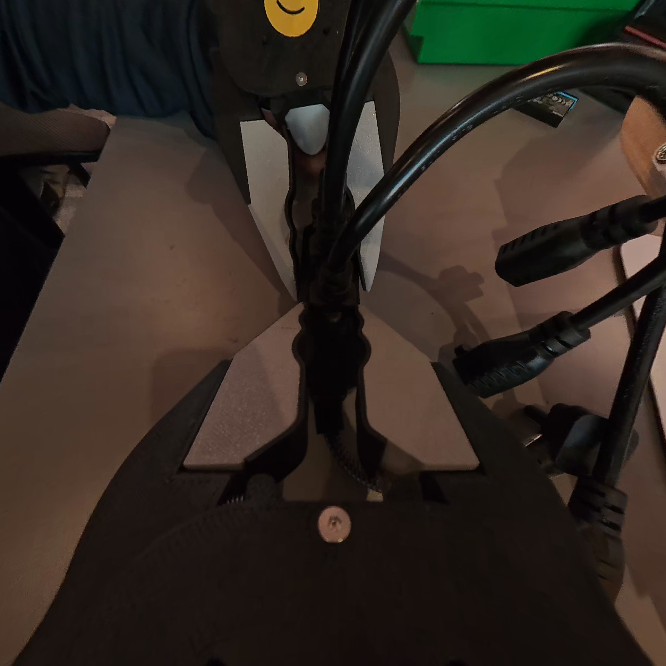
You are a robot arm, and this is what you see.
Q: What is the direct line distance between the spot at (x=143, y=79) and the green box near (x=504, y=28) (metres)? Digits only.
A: 0.376
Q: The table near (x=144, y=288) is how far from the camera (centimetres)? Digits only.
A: 19.6
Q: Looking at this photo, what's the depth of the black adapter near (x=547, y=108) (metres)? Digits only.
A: 0.294
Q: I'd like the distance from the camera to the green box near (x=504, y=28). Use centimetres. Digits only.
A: 30.7
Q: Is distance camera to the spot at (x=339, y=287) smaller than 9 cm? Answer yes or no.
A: No.
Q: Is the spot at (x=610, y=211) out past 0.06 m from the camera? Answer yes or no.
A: Yes.
